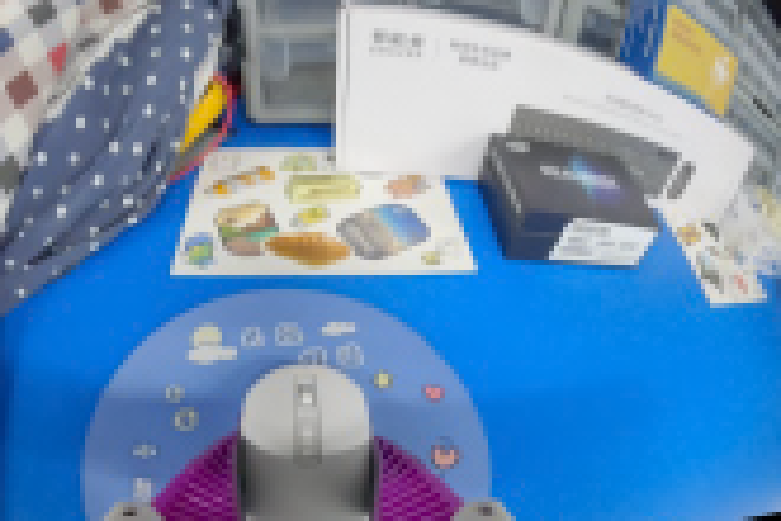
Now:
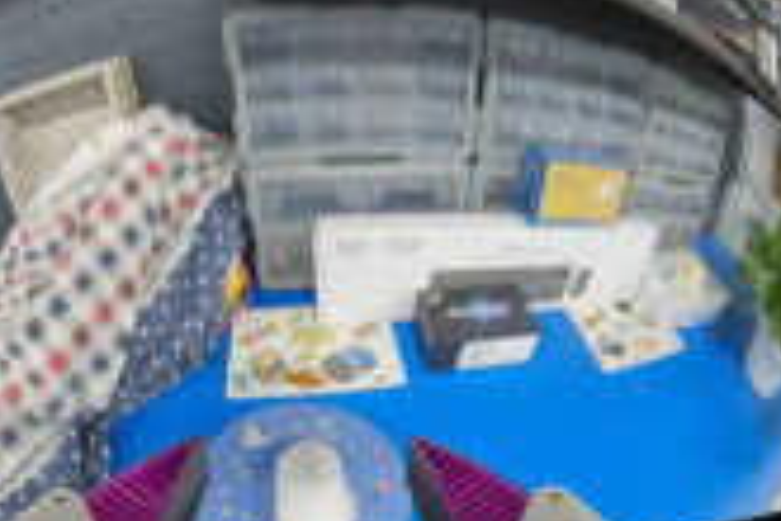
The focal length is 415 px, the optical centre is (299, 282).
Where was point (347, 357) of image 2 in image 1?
[380, 221]
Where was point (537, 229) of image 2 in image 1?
[652, 86]
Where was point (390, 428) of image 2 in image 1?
[451, 344]
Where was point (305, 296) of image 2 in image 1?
[316, 133]
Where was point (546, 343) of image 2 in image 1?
[655, 247]
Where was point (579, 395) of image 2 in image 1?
[690, 330]
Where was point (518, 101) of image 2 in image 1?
out of view
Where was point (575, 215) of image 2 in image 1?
[690, 86]
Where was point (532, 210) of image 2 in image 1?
[646, 59]
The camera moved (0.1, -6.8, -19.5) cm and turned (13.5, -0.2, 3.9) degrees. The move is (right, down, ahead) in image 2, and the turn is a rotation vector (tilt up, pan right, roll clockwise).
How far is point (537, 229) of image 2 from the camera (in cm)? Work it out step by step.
Match in image 1: (652, 86)
Lens distortion: too large to triangulate
Estimated depth ≈ 44.8 cm
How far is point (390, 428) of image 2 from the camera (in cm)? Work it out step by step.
Match in image 1: (451, 344)
Lens distortion: too large to triangulate
Estimated depth ≈ 41.5 cm
